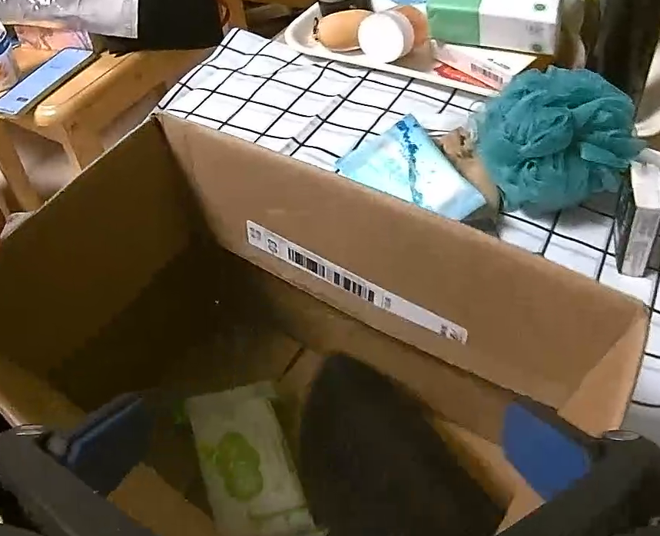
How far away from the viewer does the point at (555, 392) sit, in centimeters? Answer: Around 23.9 cm.
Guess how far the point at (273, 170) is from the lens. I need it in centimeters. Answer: Around 26.2 cm.
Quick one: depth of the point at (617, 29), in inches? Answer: Looks like 17.1 in.
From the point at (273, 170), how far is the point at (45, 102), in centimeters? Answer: It's about 55.8 cm.
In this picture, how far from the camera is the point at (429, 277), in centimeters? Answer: Looks like 24.5 cm.
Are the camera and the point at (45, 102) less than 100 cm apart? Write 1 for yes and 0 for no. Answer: 1
